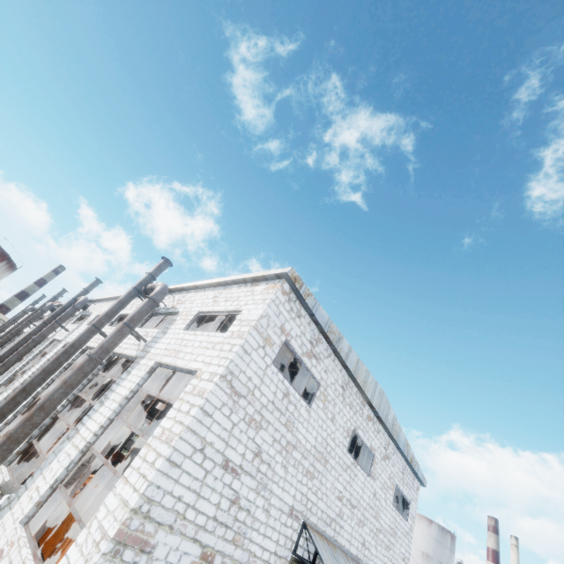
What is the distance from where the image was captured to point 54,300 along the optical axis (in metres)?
34.7

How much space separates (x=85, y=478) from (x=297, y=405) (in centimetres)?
727

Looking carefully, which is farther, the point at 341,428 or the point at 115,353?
the point at 115,353

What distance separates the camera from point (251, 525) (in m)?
8.27

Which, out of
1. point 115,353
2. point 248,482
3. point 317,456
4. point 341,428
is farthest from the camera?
point 115,353

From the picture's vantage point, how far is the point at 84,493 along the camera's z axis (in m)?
11.4

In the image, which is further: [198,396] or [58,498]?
[58,498]

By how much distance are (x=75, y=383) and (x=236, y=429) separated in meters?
6.75

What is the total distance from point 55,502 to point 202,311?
23.9ft

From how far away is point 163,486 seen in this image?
6508 millimetres

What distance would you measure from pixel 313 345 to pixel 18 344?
24.6 m

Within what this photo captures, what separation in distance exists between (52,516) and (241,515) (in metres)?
5.78

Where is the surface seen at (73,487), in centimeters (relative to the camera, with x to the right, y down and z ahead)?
(-658, 650, 891)

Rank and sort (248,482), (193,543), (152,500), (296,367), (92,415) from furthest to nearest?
1. (296,367)
2. (92,415)
3. (248,482)
4. (193,543)
5. (152,500)

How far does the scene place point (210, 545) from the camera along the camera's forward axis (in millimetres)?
7246

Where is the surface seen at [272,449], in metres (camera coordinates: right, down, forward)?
(-0.30, 5.45, 9.15)

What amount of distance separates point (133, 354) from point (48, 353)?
12440mm

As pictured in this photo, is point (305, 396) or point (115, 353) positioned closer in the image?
point (115, 353)

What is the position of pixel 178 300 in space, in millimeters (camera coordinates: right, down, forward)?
(-5275, 920, 14367)

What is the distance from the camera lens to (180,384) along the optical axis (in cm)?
3338

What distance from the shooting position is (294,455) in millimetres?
9914

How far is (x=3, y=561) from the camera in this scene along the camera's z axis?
6715mm

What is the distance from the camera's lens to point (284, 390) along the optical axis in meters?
9.79
